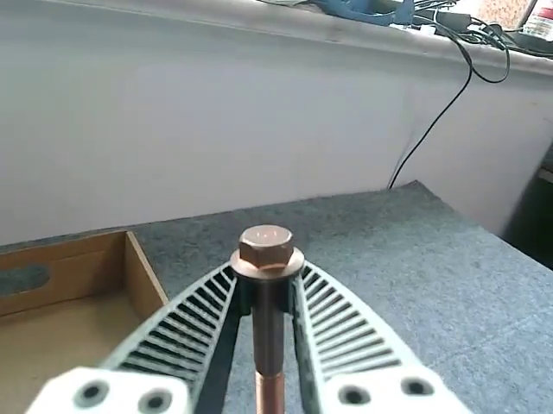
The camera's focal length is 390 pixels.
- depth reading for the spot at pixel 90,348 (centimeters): 30.6
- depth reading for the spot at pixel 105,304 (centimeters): 34.6
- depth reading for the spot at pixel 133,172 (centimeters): 44.4
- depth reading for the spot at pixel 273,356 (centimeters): 10.9
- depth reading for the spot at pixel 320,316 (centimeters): 9.3
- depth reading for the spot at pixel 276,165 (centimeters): 54.3
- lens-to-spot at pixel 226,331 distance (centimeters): 9.8
